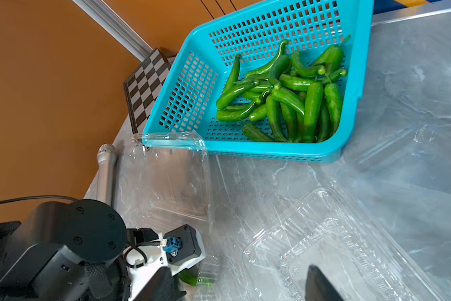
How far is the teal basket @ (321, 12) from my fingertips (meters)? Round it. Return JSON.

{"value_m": 0.39}

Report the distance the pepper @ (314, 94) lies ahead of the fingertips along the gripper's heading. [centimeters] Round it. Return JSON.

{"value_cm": 27}

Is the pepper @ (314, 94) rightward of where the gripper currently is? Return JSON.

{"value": true}

